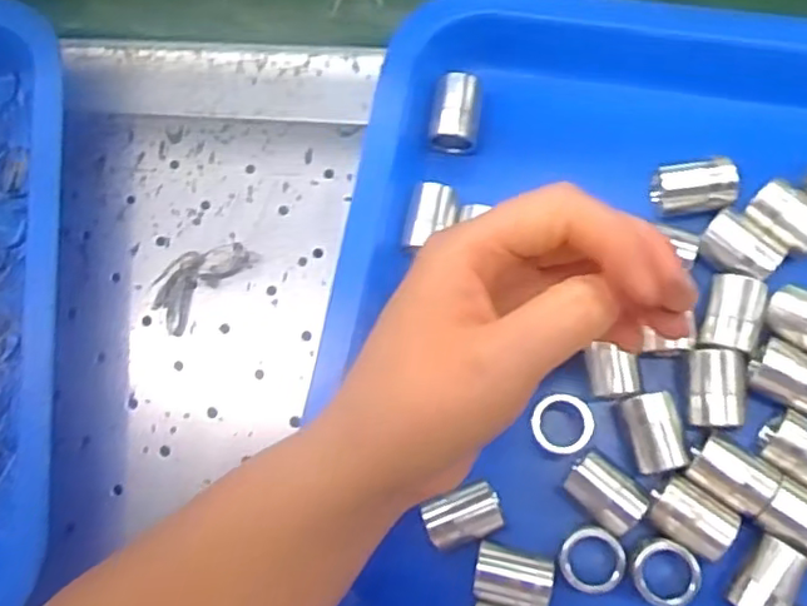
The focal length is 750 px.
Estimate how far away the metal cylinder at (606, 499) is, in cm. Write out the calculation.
Opposite edges: (575, 464), (636, 524)
True size ≈ 3.5 cm
Apparent size = √((636 − 575)² + (524 − 464)²) = 86 px
Depth = focal length × true size ÷ apparent size = 750 × 3.5 ÷ 86 = 30.5 cm
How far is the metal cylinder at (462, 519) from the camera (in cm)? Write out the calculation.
Opposite edges: (425, 529), (500, 503)
True size ≈ 3.2 cm
Apparent size = √((500 − 425)² + (529 − 503)²) = 79 px
Depth = focal length × true size ÷ apparent size = 750 × 3.2 ÷ 79 = 30.4 cm
